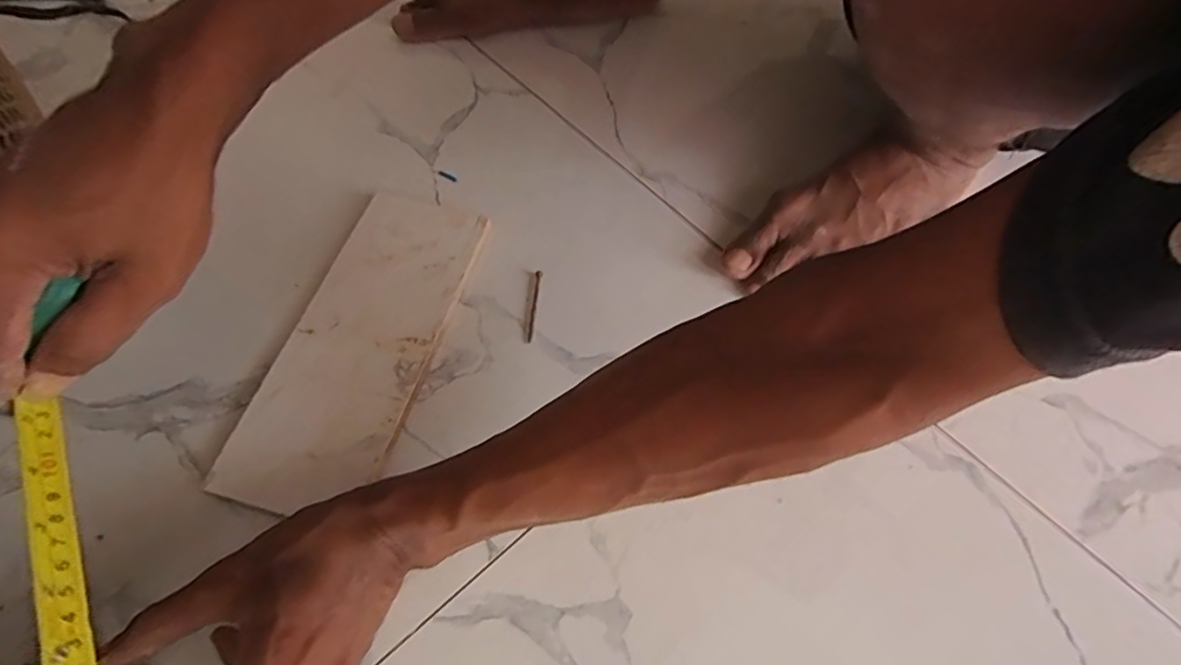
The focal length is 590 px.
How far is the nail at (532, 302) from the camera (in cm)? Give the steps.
Endpoints: (537, 270), (526, 343)
Physical size ≈ 5.1 cm
Size in the image = √((537 - 526)² + (343 - 270)²) = 74 px
Distance = focal length · physical size / size in the image = 590 · 5.1 / 74 = 40.7 cm
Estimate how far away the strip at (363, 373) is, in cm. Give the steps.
Endpoints: (452, 207), (270, 512)
Physical size ≈ 23.0 cm
Size in the image = √((452 - 270)² + (512 - 207)²) = 355 px
Distance = focal length · physical size / size in the image = 590 · 23.0 / 355 = 38.2 cm
